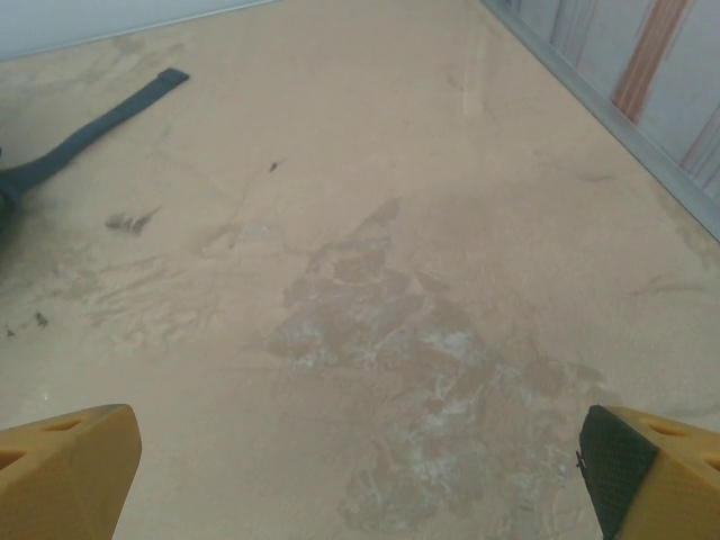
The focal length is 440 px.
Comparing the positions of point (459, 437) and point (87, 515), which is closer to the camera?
point (87, 515)

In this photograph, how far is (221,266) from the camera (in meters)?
0.253

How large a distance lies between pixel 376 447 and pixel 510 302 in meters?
0.097

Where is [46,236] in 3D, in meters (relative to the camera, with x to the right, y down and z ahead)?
(-0.199, -0.020, 0.281)

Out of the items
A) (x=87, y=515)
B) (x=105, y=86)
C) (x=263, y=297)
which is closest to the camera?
(x=87, y=515)

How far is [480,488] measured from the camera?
175 millimetres

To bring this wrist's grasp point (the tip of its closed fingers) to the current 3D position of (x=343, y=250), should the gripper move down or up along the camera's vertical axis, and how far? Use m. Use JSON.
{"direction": "up", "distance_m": 0.043}

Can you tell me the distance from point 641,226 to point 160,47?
424 millimetres

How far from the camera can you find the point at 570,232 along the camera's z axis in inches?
9.58

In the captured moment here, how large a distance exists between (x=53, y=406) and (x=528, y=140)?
0.310m

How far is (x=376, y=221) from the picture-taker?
26.2cm

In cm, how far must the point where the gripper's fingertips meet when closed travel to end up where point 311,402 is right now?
11.4

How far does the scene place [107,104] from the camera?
0.366 m

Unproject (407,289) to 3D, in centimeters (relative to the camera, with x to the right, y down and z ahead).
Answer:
(2.6, 1.2, 23.2)

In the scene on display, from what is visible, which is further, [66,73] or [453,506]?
[66,73]

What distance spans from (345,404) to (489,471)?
6.6 cm

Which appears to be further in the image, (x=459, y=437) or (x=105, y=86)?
(x=105, y=86)

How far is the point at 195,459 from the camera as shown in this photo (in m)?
0.192

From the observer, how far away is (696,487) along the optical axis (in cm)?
6.4

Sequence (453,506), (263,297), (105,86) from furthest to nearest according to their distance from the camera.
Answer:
1. (105,86)
2. (263,297)
3. (453,506)

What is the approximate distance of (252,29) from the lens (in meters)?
0.416

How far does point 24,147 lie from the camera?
34.0 cm

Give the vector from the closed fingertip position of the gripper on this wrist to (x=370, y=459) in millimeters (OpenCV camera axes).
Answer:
(5, 47, 91)

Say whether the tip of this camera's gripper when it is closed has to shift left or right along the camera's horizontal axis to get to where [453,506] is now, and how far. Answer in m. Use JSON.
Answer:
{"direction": "right", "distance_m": 0.037}

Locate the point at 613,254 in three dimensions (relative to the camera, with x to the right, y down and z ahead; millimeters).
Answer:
(135, -7, 232)

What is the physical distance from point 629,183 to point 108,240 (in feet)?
1.043

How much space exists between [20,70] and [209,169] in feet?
0.879
